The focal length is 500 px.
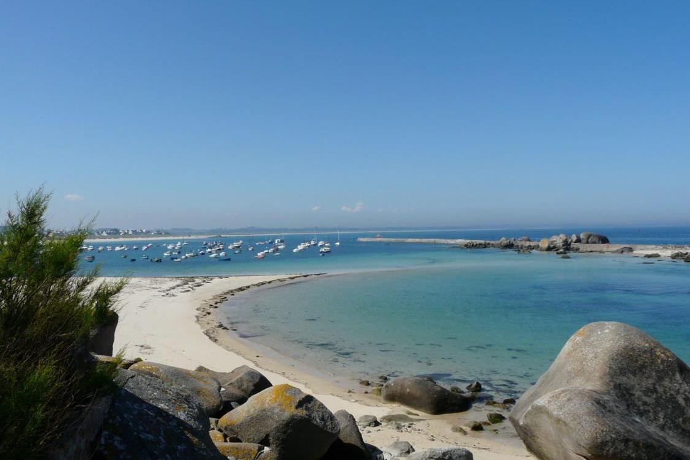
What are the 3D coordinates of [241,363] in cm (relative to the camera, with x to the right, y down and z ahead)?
(-401, 518, 1923)

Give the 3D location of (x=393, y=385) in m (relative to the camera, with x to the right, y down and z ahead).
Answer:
(1.48, 4.73, 15.00)

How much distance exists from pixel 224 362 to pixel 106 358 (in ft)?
44.6

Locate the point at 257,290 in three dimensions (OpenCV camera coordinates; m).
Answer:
(-7.83, 5.45, 44.35)

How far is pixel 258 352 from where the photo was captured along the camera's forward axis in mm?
21801

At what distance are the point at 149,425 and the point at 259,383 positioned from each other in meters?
6.44

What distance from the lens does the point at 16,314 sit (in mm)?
4300

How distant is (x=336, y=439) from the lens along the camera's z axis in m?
8.63

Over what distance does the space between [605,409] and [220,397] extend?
22.0 ft

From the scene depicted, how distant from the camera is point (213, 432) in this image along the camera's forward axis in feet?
25.1

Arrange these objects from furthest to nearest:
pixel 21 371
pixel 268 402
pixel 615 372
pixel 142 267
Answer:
pixel 142 267
pixel 615 372
pixel 268 402
pixel 21 371

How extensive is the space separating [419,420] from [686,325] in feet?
70.0

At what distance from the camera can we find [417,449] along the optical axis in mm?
10716

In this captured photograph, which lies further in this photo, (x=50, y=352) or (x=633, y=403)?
(x=633, y=403)

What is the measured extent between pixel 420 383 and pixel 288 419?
765 cm

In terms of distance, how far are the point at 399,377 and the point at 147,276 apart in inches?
1947

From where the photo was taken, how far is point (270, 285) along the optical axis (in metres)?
47.7

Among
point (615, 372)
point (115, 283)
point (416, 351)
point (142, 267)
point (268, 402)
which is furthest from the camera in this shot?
point (142, 267)

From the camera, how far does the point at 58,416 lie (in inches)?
153

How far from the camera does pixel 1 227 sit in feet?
16.3

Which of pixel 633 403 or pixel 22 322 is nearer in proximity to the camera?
pixel 22 322

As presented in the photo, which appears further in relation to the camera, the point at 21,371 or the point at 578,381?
the point at 578,381

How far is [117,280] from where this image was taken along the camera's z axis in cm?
625
